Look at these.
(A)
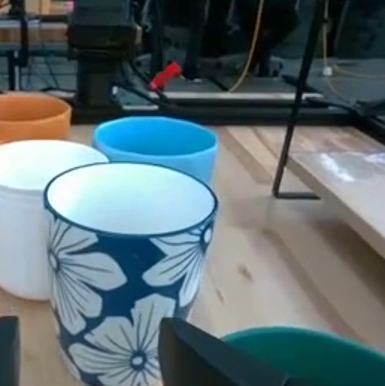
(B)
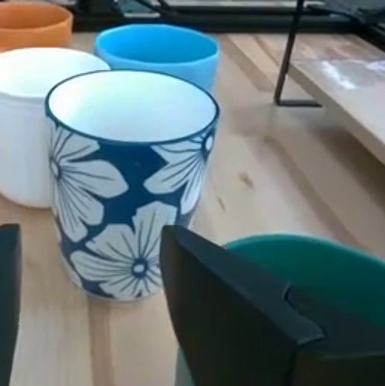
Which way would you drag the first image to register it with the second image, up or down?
up
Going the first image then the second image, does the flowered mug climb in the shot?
yes
